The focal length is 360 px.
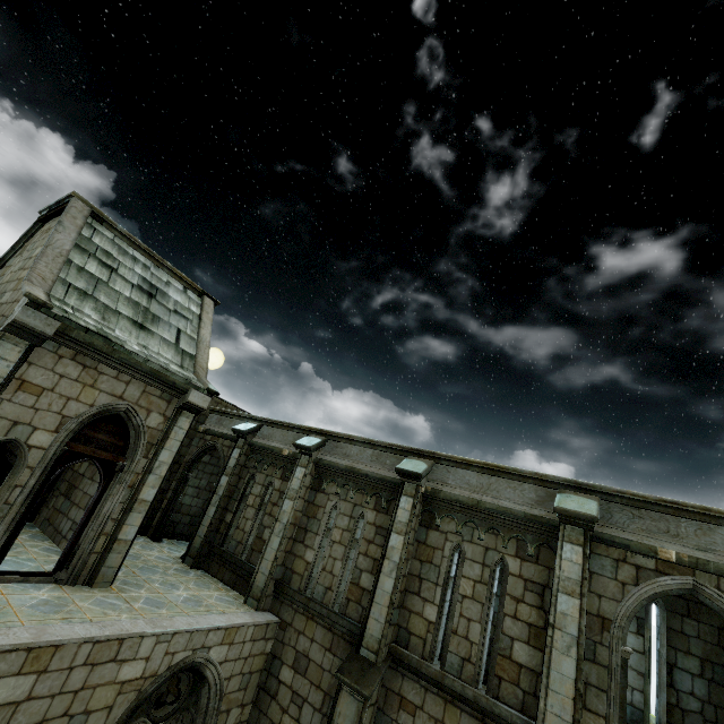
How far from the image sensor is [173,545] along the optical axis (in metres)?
13.5

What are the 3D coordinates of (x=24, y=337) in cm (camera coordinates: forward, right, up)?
(680, -634, 46)

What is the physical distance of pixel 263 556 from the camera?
10.5m

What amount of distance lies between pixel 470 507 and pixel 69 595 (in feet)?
28.5

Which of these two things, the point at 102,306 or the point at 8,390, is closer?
the point at 8,390

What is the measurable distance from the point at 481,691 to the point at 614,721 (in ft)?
7.43

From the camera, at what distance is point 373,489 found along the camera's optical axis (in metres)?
10.3

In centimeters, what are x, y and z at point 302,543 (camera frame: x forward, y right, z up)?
(1059, -174, -531)

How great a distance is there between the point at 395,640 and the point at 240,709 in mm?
4283

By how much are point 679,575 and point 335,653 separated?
293 inches

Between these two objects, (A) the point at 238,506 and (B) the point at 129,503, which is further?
(A) the point at 238,506

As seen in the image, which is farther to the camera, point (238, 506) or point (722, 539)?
point (238, 506)

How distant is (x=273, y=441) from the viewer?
12820 millimetres

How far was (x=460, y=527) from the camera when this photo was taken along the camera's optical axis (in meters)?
8.73

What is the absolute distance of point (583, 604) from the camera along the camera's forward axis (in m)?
6.75

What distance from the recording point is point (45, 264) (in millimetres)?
7684

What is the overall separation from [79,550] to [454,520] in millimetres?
8502

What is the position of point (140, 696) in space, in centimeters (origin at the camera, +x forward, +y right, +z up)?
(677, -414, -625)

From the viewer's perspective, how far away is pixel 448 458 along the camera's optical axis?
946 cm

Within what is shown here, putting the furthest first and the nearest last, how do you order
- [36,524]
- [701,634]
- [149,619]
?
[36,524] > [701,634] > [149,619]

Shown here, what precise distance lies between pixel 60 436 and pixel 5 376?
4.97ft

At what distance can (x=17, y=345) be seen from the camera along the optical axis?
22.1 feet

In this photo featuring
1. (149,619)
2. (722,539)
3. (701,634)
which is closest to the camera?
(722,539)
